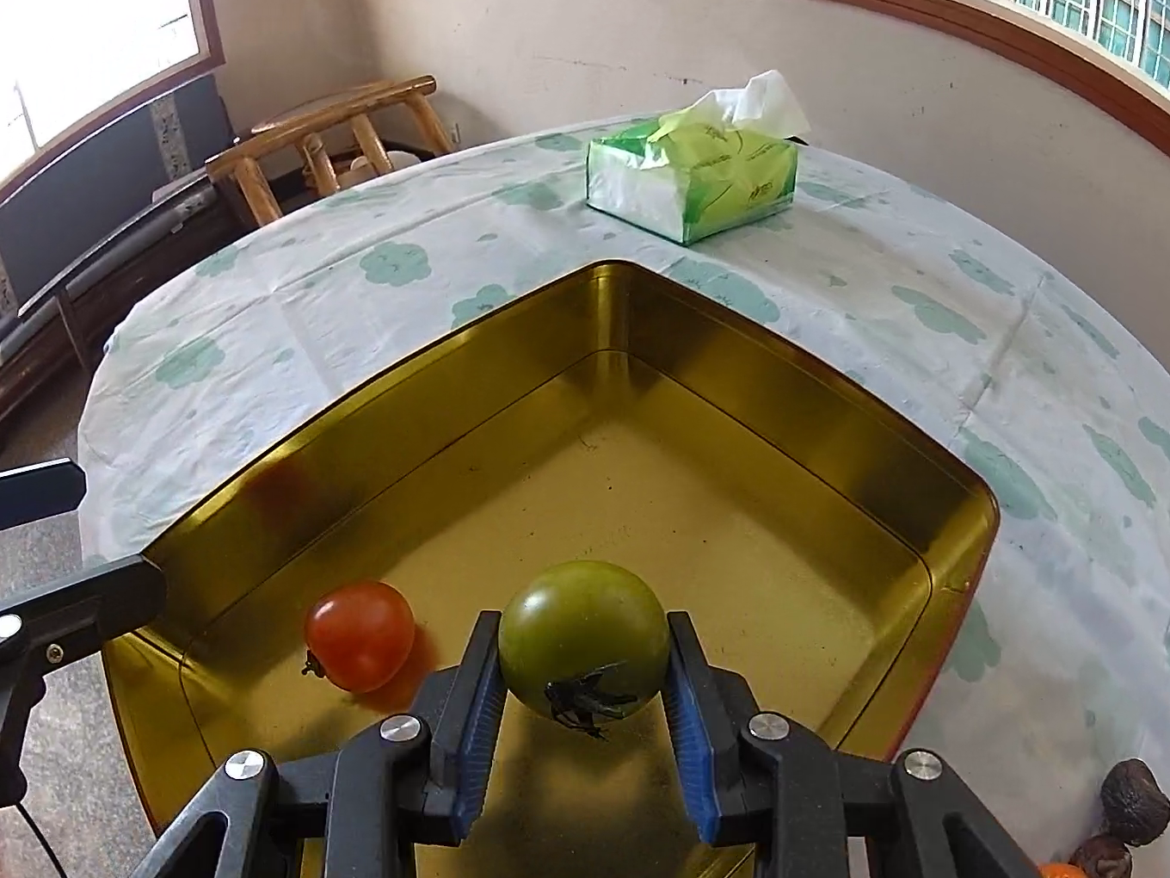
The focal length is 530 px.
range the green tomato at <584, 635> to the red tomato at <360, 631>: 73 millimetres
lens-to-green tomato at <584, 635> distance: 97 millimetres
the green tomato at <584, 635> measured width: 35 millimetres
